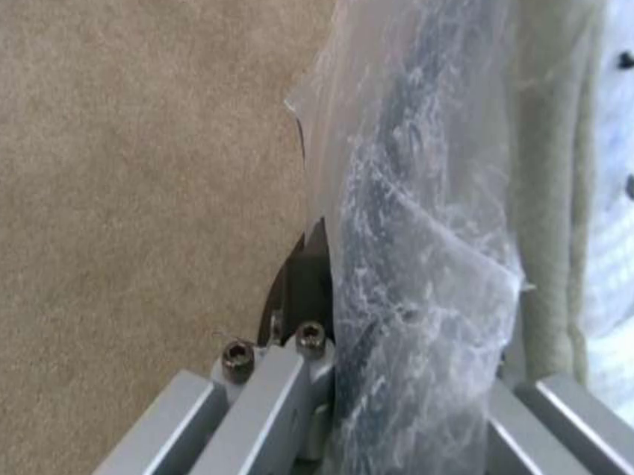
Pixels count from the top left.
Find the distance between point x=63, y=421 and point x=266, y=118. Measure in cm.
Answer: It comes to 34.3 cm.
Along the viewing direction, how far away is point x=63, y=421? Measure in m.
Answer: Point x=63, y=421 sits about 0.305 m away.
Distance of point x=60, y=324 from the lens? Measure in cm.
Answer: It's about 33.1 cm away.
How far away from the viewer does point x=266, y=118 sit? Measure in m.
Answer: About 0.492 m.
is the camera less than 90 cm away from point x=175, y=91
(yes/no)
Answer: yes
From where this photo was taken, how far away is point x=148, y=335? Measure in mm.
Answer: Depth: 351 mm.
